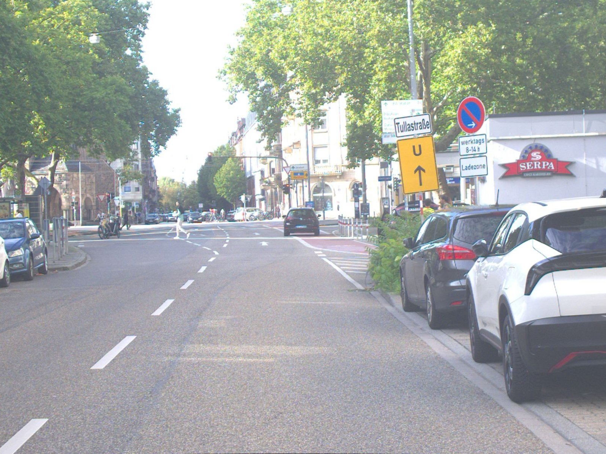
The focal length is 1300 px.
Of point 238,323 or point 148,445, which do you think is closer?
point 148,445

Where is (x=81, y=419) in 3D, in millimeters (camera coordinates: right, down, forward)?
(-1601, 1383, 9363)

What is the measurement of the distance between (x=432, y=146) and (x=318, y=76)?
1370 inches

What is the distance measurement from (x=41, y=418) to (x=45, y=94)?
67.3 m

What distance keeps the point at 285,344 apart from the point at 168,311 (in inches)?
192

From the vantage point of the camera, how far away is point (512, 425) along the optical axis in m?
9.30

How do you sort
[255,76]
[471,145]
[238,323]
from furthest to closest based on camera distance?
[255,76], [471,145], [238,323]

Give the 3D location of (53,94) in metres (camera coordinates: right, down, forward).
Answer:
(-14.41, -7.61, 74.94)

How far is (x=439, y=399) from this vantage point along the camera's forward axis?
416 inches

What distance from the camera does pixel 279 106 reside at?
6870 cm

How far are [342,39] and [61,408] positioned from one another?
152 ft

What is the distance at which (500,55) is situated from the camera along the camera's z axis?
52.9m

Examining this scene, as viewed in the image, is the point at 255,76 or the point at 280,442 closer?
the point at 280,442

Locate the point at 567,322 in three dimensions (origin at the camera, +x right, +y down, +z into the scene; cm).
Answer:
(189, 68, 933)

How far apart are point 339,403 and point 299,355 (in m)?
3.49

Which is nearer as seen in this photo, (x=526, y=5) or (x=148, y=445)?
(x=148, y=445)

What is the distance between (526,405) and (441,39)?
147 feet

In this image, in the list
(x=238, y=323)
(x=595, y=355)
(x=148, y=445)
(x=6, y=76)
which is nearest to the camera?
(x=148, y=445)

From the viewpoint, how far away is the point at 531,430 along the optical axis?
9039 mm

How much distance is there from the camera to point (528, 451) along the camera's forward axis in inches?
326

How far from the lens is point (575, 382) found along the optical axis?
9610 mm

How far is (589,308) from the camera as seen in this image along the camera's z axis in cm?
930

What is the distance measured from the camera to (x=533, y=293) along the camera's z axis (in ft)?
31.4
